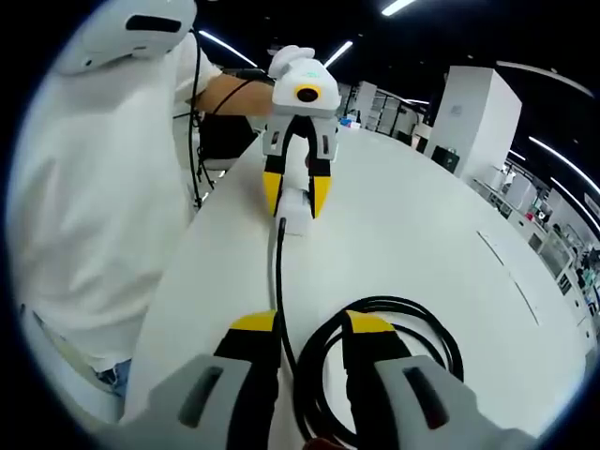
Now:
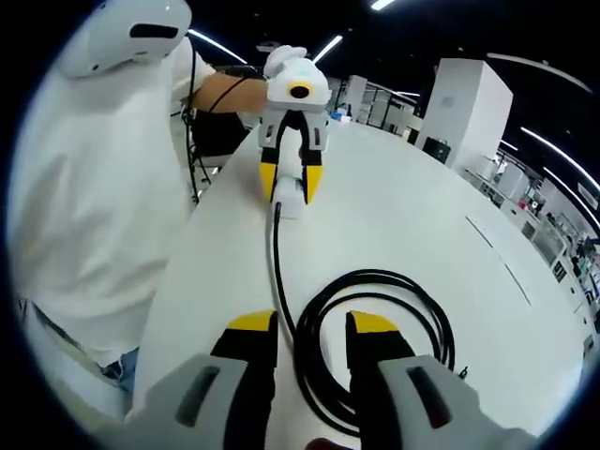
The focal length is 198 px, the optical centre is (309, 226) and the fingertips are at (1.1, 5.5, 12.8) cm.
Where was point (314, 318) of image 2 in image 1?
[318, 351]
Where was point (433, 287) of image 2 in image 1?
[441, 308]
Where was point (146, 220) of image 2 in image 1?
[141, 229]
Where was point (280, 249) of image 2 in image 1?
[283, 269]
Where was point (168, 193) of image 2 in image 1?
[167, 198]
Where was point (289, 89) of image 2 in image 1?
[295, 92]
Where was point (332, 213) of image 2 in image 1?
[339, 226]
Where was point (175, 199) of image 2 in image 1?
[174, 205]
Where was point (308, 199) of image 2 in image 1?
[316, 212]
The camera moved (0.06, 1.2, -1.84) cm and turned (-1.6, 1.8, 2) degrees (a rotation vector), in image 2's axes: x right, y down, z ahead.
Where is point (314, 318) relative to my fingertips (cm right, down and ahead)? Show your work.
Same point in image 1: (318, 351)
Lens distortion: too large to triangulate
Estimated depth ≈ 14.1 cm
Right of the camera ≈ 0.4 cm
Down from the camera ≈ 7.0 cm
Offset = (right, down, depth) - fingertips = (0.4, 7.0, 14.1) - (1.1, 5.5, 12.8) = (-0.7, 1.5, 1.3) cm
Between the fingers? maybe
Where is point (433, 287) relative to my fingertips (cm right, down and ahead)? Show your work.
Same point in image 1: (441, 308)
Lens distortion: too large to triangulate
Estimated depth ≈ 19.1 cm
Right of the camera ≈ 14.4 cm
Down from the camera ≈ 7.1 cm
Offset = (right, down, depth) - fingertips = (14.4, 7.1, 19.1) - (1.1, 5.5, 12.8) = (13.3, 1.6, 6.3) cm
Between the fingers? no
